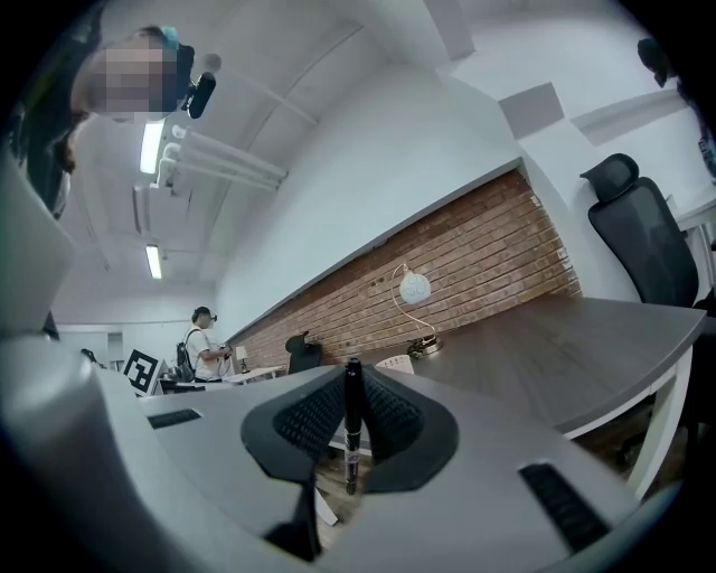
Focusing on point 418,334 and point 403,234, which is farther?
point 403,234

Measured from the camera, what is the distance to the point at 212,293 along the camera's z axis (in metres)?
3.67

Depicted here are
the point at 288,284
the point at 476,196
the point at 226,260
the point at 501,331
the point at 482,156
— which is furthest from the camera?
the point at 226,260

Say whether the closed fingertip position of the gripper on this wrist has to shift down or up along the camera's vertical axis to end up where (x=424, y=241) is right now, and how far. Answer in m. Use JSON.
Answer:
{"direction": "up", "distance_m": 0.315}

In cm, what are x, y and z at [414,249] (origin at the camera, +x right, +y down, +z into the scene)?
(35.4, -21.8, 102.6)

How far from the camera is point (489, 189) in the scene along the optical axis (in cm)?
75.4

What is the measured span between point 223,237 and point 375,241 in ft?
10.41

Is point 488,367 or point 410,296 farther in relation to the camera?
point 410,296

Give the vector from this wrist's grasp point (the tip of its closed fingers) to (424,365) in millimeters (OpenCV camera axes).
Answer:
(242, 238, 438)

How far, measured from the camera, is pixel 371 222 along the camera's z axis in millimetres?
1057

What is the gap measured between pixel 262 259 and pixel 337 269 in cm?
125.0

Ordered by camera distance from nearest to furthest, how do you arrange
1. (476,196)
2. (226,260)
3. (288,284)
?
(476,196), (288,284), (226,260)

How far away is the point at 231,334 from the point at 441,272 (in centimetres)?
377.1

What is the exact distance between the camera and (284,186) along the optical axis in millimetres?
1751

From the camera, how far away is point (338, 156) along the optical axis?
4.148 feet

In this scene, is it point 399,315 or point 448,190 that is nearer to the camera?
point 448,190

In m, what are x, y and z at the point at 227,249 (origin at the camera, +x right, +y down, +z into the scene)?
(-2.724, -0.720, 2.978)

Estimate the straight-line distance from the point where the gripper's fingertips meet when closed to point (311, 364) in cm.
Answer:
134.7

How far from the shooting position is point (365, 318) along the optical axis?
1220 mm

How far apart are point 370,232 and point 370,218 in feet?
0.30

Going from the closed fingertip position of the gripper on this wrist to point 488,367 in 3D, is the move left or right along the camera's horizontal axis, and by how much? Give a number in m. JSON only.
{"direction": "right", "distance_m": 0.333}

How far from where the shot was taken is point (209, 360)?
1.33 m

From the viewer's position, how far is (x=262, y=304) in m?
1.94

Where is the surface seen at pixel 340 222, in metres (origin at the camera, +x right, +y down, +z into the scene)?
(-0.132, -0.458, 1.215)

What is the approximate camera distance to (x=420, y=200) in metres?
0.87

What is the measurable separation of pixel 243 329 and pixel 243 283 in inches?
30.96

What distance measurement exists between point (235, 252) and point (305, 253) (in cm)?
222.3
